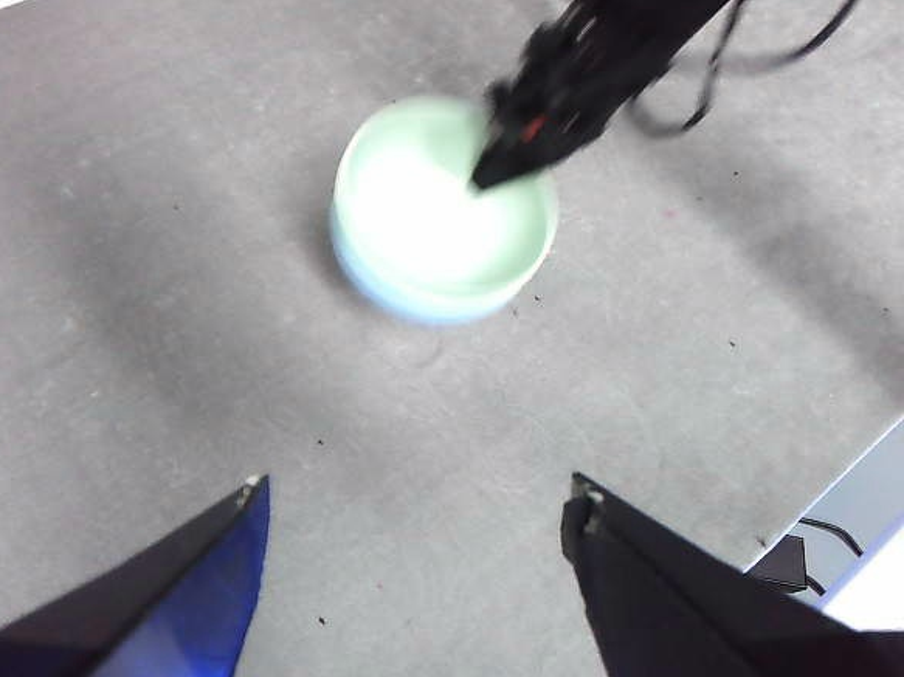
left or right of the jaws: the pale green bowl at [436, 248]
Right
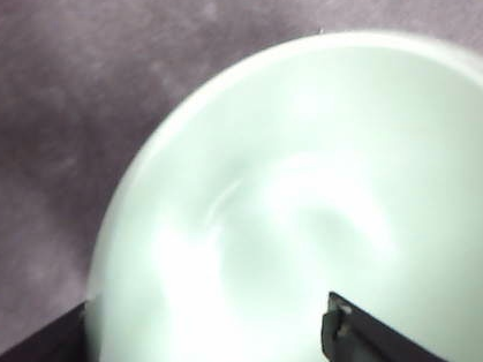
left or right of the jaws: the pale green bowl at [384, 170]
Right
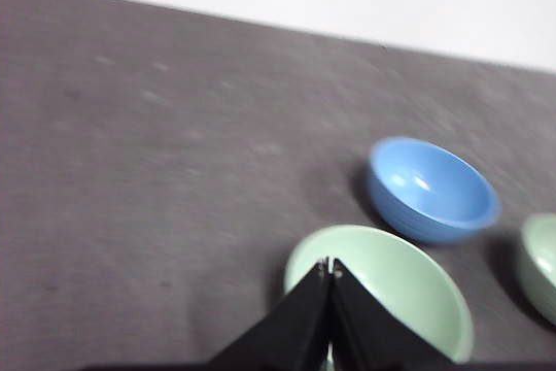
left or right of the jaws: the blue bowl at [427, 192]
Right
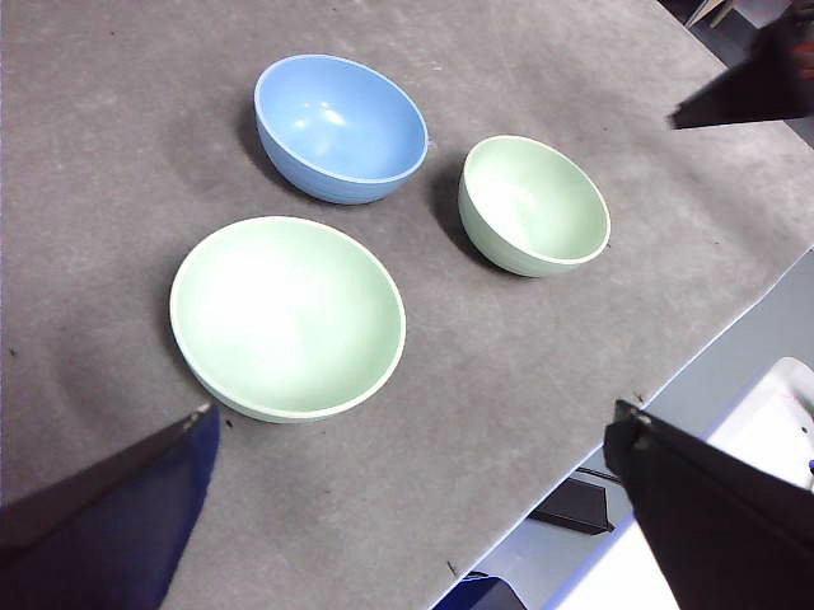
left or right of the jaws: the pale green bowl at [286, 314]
Left
